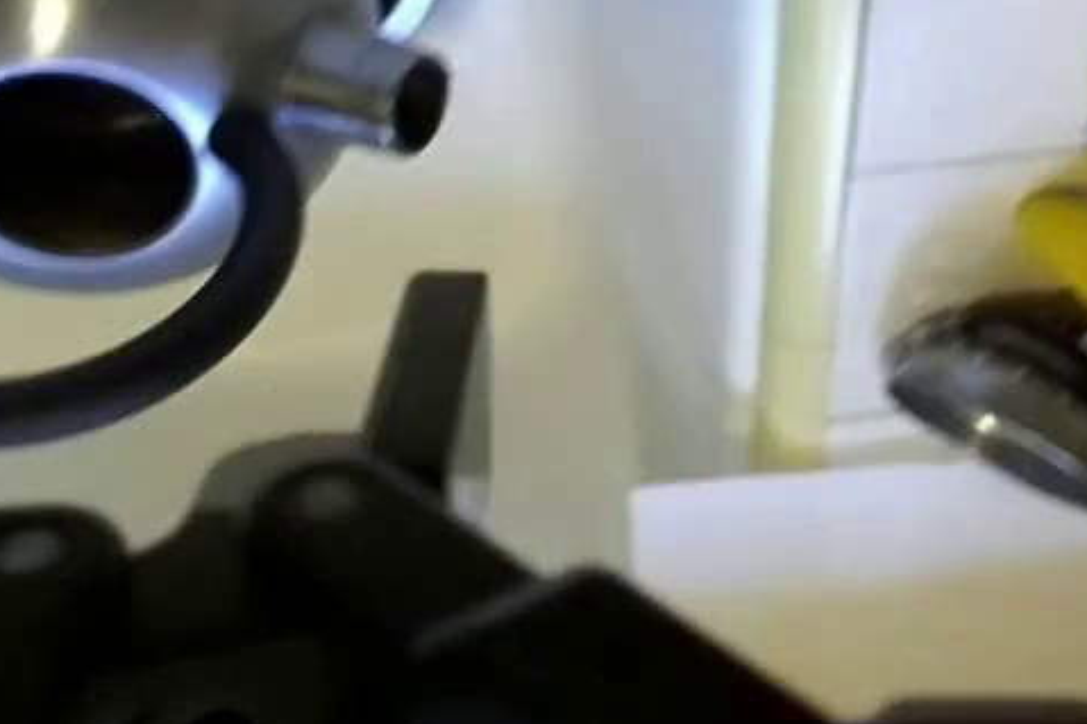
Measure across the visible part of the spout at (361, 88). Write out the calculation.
True span ≈ 4.9 cm
Edge pixels: (288, 70), (444, 109)
Span in the image = √((444 − 288)² + (109 − 70)²) = 161 px
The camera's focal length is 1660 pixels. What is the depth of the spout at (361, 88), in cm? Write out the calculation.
Distance from the camera = focal length × true span / span in the image = 1660 × 4.9 / 161 = 50.5 cm
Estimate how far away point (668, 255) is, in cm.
62.0
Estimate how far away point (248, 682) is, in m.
0.11
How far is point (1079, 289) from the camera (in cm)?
55.9
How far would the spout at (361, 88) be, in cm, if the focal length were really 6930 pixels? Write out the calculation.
Distance from the camera = focal length × true span / span in the image = 6930 × 4.9 / 161 = 210.9 cm
